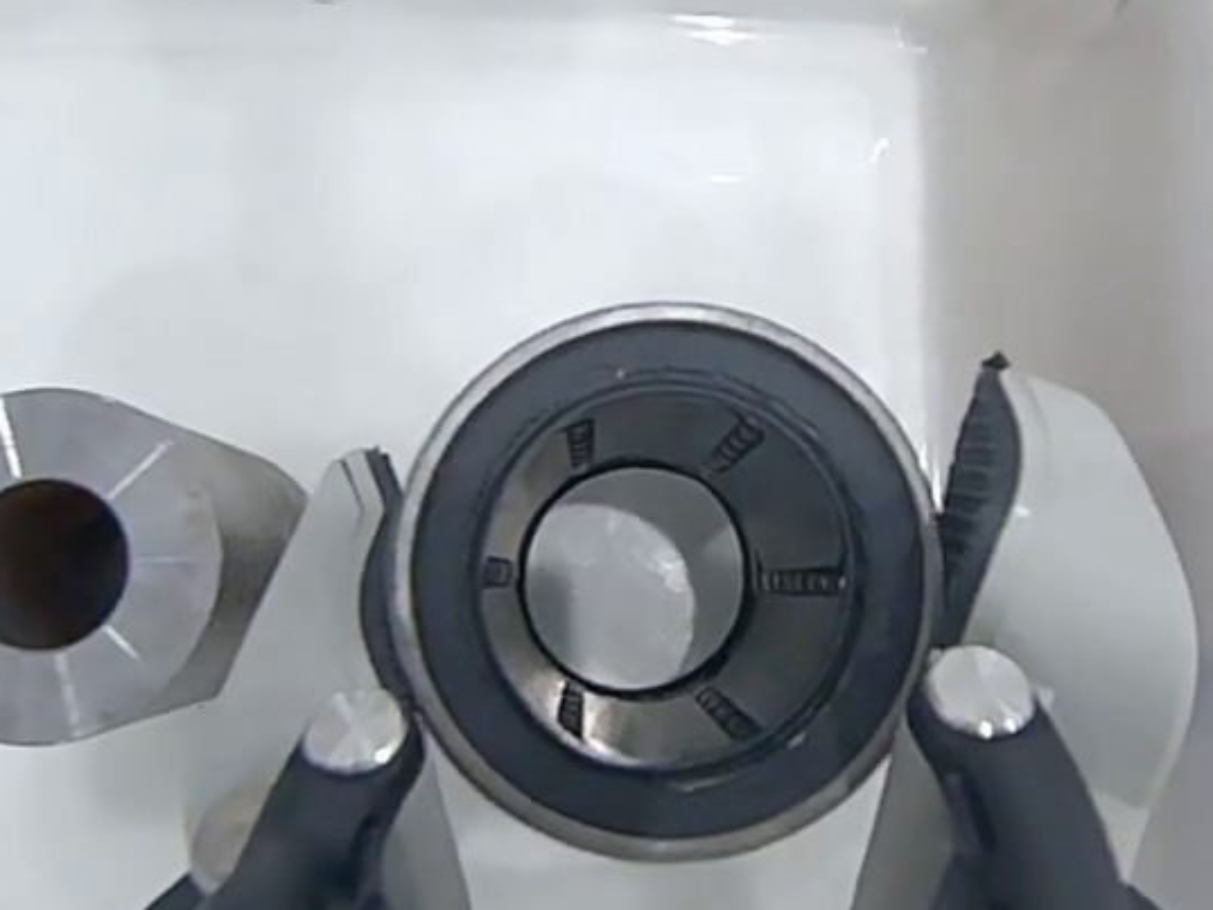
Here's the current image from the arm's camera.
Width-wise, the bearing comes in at 5.0 centimetres.
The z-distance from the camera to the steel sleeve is 11.8 centimetres.
